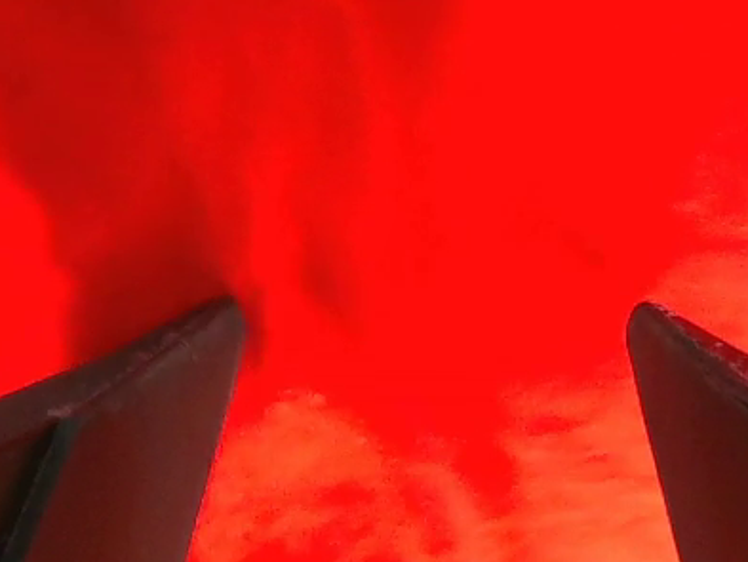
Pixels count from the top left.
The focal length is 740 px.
1. Are the gripper and the red cloth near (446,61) aligned to within 21 mm? True or false?
False.
2. The red cloth — how far ahead of the fingertips along the approach axis?
20 mm.
